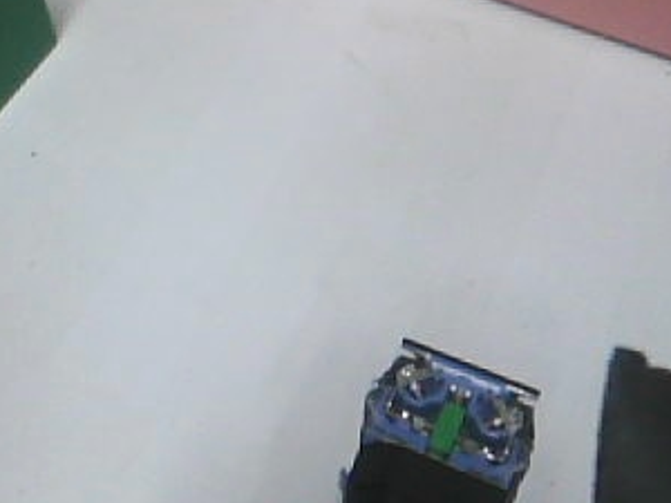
The distance separating the surface at [41, 383] and the surface at [146, 423] is roughly 0.03m.
The distance between the lens and the surface at [535, 50] is 0.32m.
The distance from the camera to the surface at [229, 302] is 0.29m.
In this image, the depth of the surface at [316, 65] is roughly 0.32m.
The surface at [146, 423] appears at a camera distance of 0.27m.
From the surface at [535, 50] to the surface at [370, 352] it is 0.11m.
